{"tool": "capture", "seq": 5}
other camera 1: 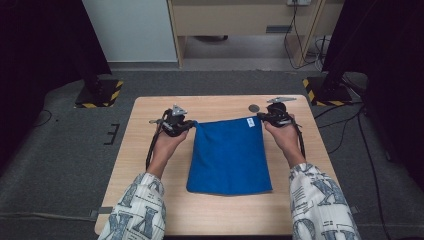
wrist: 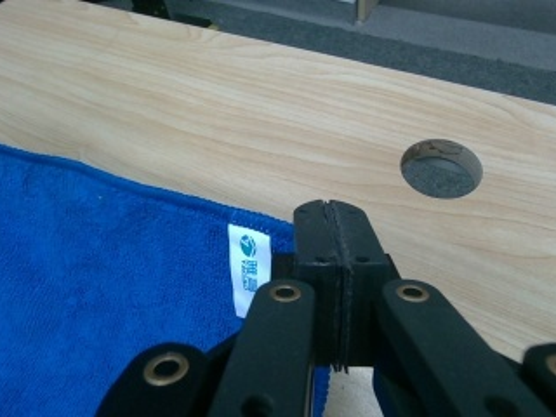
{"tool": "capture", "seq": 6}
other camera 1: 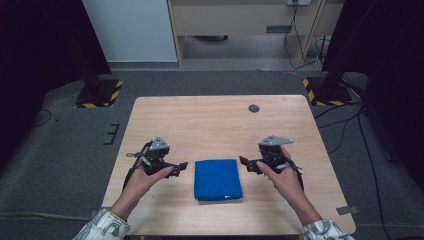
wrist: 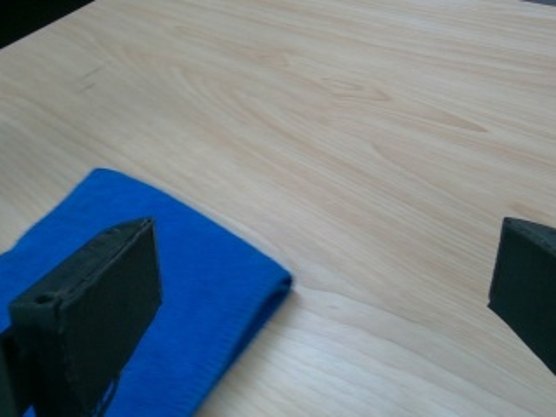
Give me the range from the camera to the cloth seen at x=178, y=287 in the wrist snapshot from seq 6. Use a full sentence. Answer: The distance between the lens and the cloth seen at x=178, y=287 in the wrist snapshot from seq 6 is 189 millimeters.
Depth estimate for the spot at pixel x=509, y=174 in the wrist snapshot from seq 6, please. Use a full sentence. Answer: The depth of the spot at pixel x=509, y=174 in the wrist snapshot from seq 6 is 222 millimeters.
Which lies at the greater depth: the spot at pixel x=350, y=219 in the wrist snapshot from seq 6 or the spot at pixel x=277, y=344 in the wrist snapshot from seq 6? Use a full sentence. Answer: Of the spot at pixel x=350, y=219 in the wrist snapshot from seq 6 and the spot at pixel x=277, y=344 in the wrist snapshot from seq 6, the one with the larger depth is the spot at pixel x=350, y=219 in the wrist snapshot from seq 6.
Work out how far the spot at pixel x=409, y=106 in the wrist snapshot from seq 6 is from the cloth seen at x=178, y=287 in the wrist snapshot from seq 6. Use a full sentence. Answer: The 3D distance between the spot at pixel x=409, y=106 in the wrist snapshot from seq 6 and the cloth seen at x=178, y=287 in the wrist snapshot from seq 6 comes to 203 millimeters.
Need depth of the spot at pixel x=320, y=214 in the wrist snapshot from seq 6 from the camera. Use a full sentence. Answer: The spot at pixel x=320, y=214 in the wrist snapshot from seq 6 appears at a camera distance of 226 millimeters.
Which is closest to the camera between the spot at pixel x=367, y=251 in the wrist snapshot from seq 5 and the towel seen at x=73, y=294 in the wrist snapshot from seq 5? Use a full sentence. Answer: Between the spot at pixel x=367, y=251 in the wrist snapshot from seq 5 and the towel seen at x=73, y=294 in the wrist snapshot from seq 5, the lens is nearest to the spot at pixel x=367, y=251 in the wrist snapshot from seq 5.
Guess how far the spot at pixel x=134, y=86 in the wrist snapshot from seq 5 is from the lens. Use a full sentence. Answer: Along the camera's viewing axis, the spot at pixel x=134, y=86 in the wrist snapshot from seq 5 is 334 millimeters out.
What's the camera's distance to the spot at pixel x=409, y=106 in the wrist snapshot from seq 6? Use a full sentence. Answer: Looking through the camera, the spot at pixel x=409, y=106 in the wrist snapshot from seq 6 is about 273 millimeters away.
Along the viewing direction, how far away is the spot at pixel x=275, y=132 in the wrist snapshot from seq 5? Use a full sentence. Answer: From where the picture was taken, the spot at pixel x=275, y=132 in the wrist snapshot from seq 5 is about 276 millimeters away.
